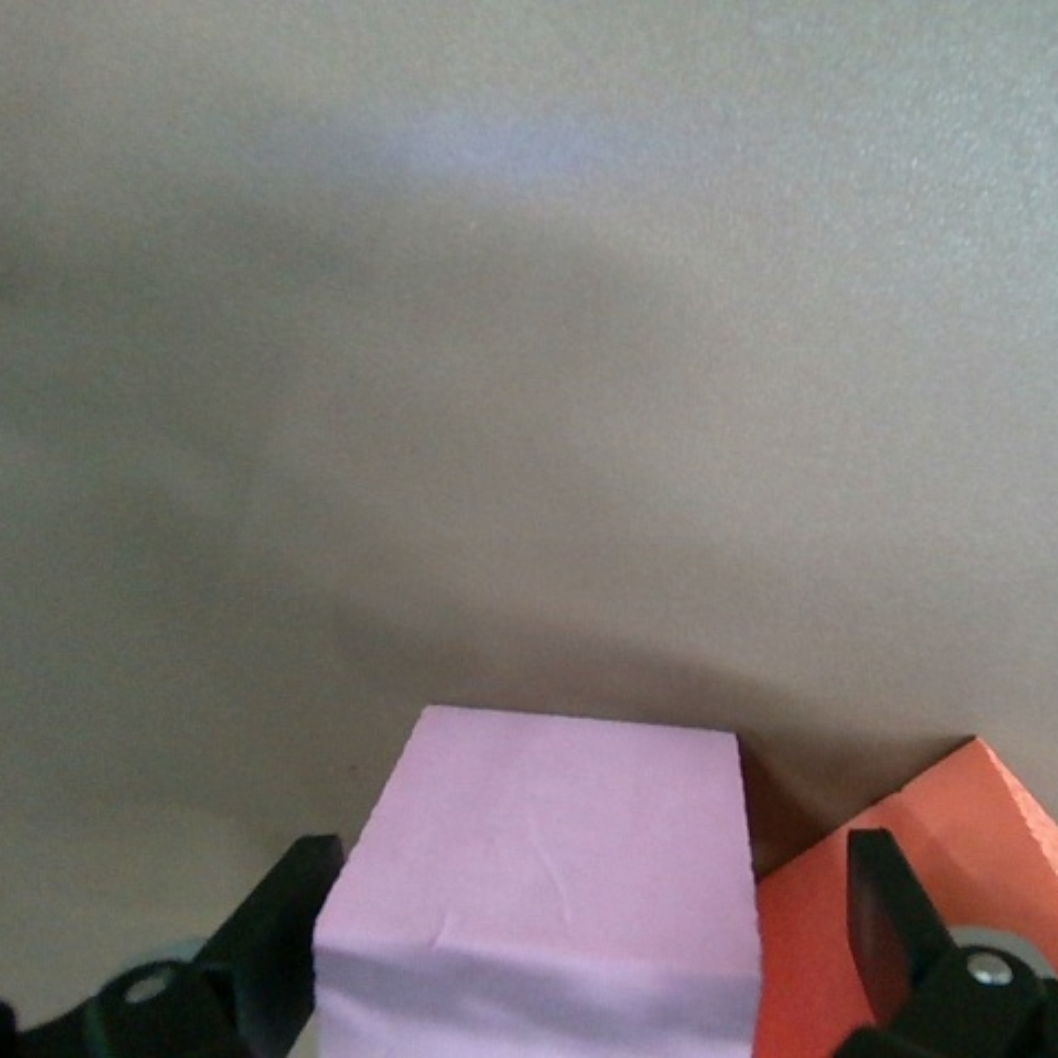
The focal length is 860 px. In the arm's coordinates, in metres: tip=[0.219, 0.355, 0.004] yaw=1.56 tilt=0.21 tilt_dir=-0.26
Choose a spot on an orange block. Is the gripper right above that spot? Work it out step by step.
Orange block: at (995, 865)
Spot straight below the gripper: (604, 809)
Offset right in the image ≈ 0.067 m
Offset up in the image ≈ 0.013 m, after correcting for the viewing angle (in raw pixels, the point is below the landing spot)
Image right, in the arm's axes = (cos(yaw), sin(yaw)) = (cos(1.56), sin(1.56)) = (0.011, 1.000)
Image up, in the arm's axes = (-sin(yaw), cos(yaw)) = (-1.000, 0.011)
Move = offset right × image right + offset up × image up = 0.067 × (0.011, 1.000) + 0.013 × (-1.000, 0.011) = (-0.012, 0.067) m
Goal = tip + move = (0.219, 0.355) + (-0.012, 0.067) = (0.207, 0.422) m
Length of the move = √((-0.012)² + 0.067²) = 0.068 m
Lined up (within 0.02 m)? 0.068 ≥ 0.02, so no
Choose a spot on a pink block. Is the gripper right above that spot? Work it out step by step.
Pink block: at (545, 891)
Spot straight below the gripper: (604, 809)
Offset right in the image ≈ -0.004 m
Offset up in the image ≈ 0.018 m, after correcting for the viewing angle (in raw pixels, the point is below the landing spot)
Image right, in the arm's axes = (cos(yaw), sin(yaw)) = (cos(1.56), sin(1.56)) = (0.011, 1.000)
Image up, in the arm's axes = (-sin(yaw), cos(yaw)) = (-1.000, 0.011)
Move = offset right × image right + offset up × image up = -0.004 × (0.011, 1.000) + 0.018 × (-1.000, 0.011) = (-0.018, -0.004) m
Goal = tip + move = (0.219, 0.355) + (-0.018, -0.004) = (0.201, 0.351) m
Length of the move = √((-0.018)² + (-0.004)²) = 0.018 m
Lined up (within 0.02 m)? 0.018 < 0.02, so yes
